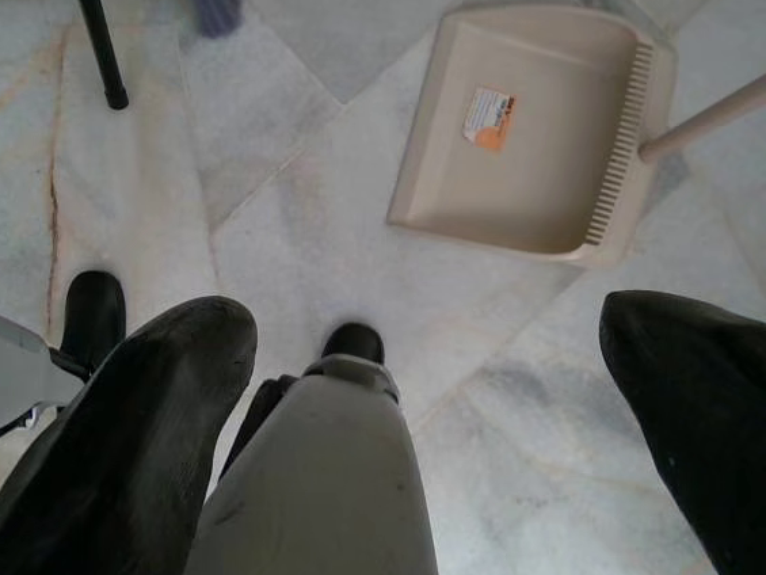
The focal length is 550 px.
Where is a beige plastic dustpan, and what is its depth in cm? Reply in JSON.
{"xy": [536, 182], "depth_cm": 60.4}
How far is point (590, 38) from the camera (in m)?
0.570
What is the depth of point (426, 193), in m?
0.622
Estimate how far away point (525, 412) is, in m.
0.627
